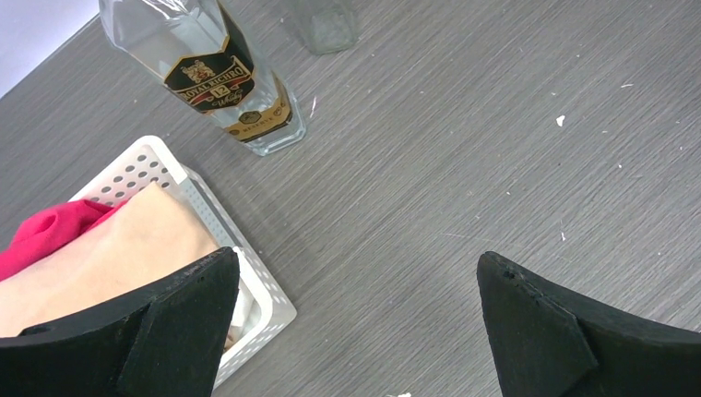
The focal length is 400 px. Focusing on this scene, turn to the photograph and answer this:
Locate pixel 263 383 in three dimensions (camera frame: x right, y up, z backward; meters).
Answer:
(-0.080, -0.169, -0.362)

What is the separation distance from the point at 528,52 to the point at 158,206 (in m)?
0.37

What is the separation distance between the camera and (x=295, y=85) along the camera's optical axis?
43.7cm

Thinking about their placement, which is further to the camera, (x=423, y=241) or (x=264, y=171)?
(x=264, y=171)

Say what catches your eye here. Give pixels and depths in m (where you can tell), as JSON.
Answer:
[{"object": "clear glass bottle", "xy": [318, 15]}, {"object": "white basket", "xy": [250, 270], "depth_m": 0.304}, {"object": "whisky bottle", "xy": [221, 76], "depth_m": 0.292}]

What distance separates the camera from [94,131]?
1.620ft

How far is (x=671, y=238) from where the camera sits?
308 mm

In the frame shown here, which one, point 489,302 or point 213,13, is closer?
point 489,302

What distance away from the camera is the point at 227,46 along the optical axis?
0.27 meters

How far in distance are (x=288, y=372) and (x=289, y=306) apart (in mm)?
61

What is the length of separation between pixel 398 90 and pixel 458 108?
0.07 m

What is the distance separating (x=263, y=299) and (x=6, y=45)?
1.730ft

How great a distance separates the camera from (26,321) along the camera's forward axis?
305 millimetres

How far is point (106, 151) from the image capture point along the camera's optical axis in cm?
48.1

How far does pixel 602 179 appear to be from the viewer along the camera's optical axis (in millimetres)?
333

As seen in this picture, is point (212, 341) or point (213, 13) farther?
point (213, 13)

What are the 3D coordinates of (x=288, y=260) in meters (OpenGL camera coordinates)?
(-0.060, -0.060, -0.387)

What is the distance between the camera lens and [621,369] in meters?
0.06
